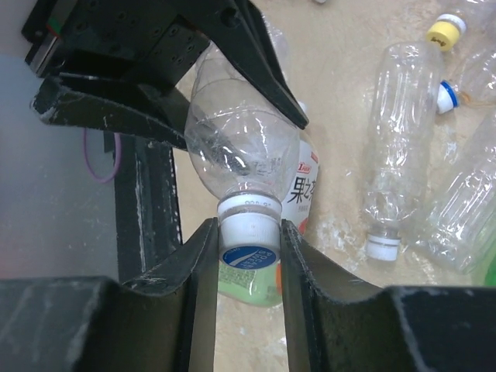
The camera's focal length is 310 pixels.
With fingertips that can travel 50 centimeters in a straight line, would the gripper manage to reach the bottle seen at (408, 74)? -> yes
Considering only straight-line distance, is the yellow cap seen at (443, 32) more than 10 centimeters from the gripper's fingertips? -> yes
